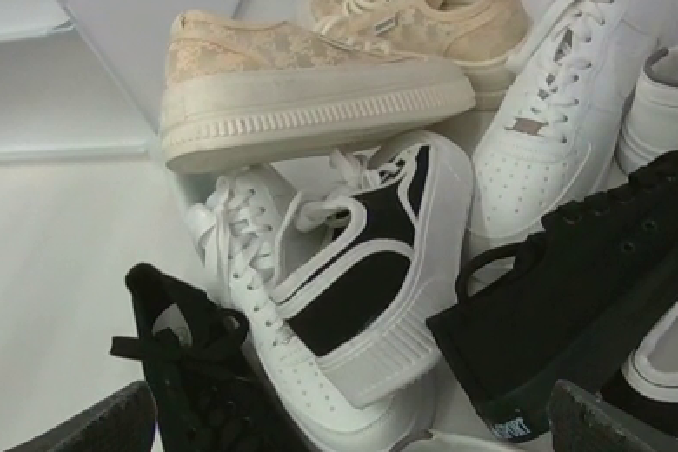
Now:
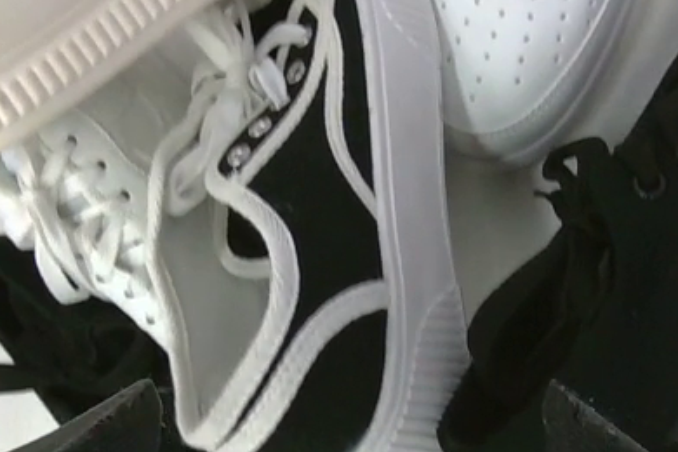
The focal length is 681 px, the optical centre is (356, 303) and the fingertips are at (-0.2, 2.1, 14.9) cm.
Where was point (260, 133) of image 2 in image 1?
[360, 189]
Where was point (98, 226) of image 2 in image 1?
[248, 239]
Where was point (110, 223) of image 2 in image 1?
[255, 239]
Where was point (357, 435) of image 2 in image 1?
[376, 313]
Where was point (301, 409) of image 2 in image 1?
[348, 282]
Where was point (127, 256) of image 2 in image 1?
[257, 262]
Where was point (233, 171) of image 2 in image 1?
[343, 195]
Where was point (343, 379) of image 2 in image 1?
[376, 278]
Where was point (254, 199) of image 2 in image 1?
[352, 200]
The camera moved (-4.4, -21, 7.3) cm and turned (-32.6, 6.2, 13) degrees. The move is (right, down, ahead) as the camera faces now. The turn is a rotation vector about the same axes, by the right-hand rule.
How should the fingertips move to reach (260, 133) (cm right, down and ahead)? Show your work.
Same point in image 1: (360, 189)
Lens distortion: small
Without the rotation = (360, 189) rotated by (32.6, -6.2, -13) degrees = (184, -299)
Shift in y = -299 − 133 = -432 px
Pixels from centre = -299 − 303 = -602 px
Depth = (focal length × move down − pixels from centre × move ahead) / shift = (681 × (-21) − (-602) × 7.3) / (-432) = (-14301 − (-4394.6)) / (-432) = -9906.4 / (-432) = 22.9 cm
Right of the camera = (x − centre x) × depth / focal length = (260 − 356) × 22.9 / 681 = -3.2 cm
Down from the camera = (y − centre y) × depth / focal length = (133 − 303) × 22.9 / 681 = -5.7 cm
From the fingertips = (right, down, depth) − fingertips = (-3.2, -5.7, 22.9) − (-0.2, 2.1, 14.9) = (-3.0, -7.8, 8.0) cm
Is that point where the fingertips would close? no
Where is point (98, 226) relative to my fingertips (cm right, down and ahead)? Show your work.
Same point in image 1: (248, 239)
Lens distortion: small
Without the rotation = (248, 239) rotated by (32.6, -6.2, -13) degrees = (64, -185)
Shift in y = -185 − 226 = -411 px
Pixels from centre = -185 − 303 = -488 px
Depth = (focal length × move down − pixels from centre × move ahead) / shift = (681 × (-21) − (-488) × 7.3) / (-411) = (-14301 − (-3562.4)) / (-411) = -10738.6 / (-411) = 26.1 cm
Right of the camera = (x − centre x) × depth / focal length = (98 − 356) × 26.1 / 681 = -9.9 cm
Down from the camera = (y − centre y) × depth / focal length = (226 − 303) × 26.1 / 681 = -3.0 cm
From the fingertips = (right, down, depth) − fingertips = (-9.9, -3.0, 26.1) − (-0.2, 2.1, 14.9) = (-9.7, -5.1, 11.2) cm
Is that point where the fingertips would close? no
